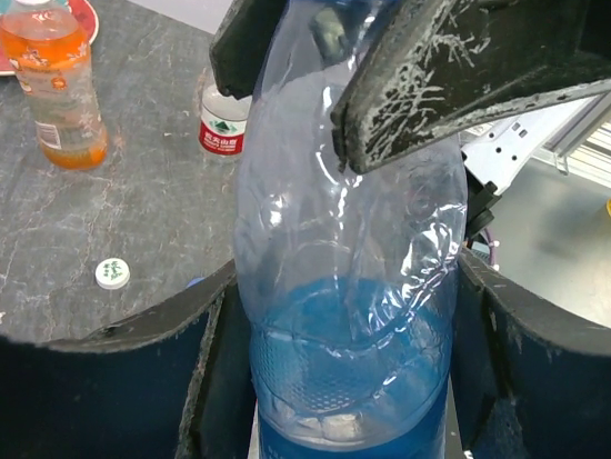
Input: To line up the gripper with the bottle at <42, 39>, which way, right or left, should the bottle at <42, 39> be moved in the camera's view?
Output: right
Input: To measure how far the cap at <112, 272> is from the gripper, holding the tape's zero end at the gripper, which way would the tape run as seen from the camera, left or right?
Output: left
